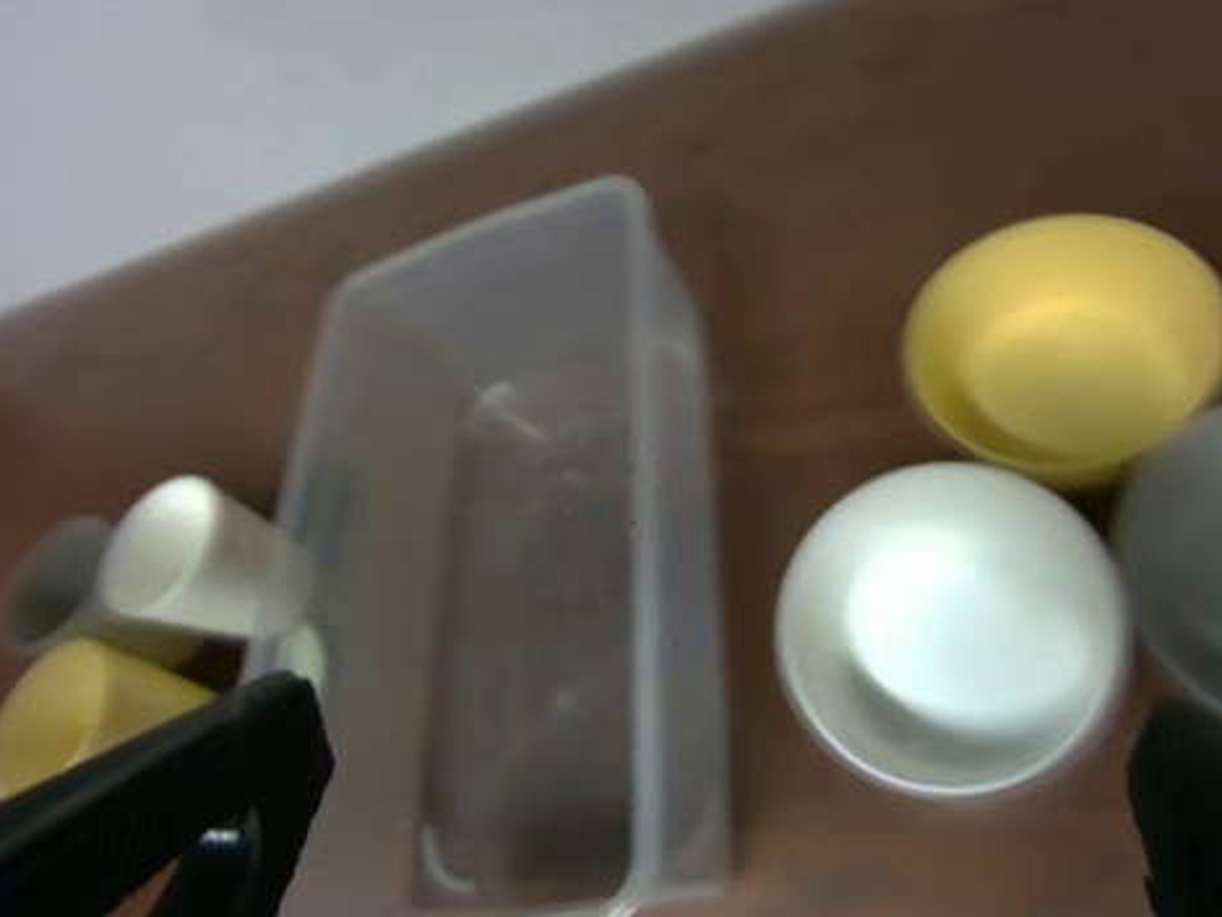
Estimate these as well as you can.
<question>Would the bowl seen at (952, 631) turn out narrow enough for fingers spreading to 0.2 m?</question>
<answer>yes</answer>
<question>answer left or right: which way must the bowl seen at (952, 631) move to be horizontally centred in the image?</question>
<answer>left</answer>
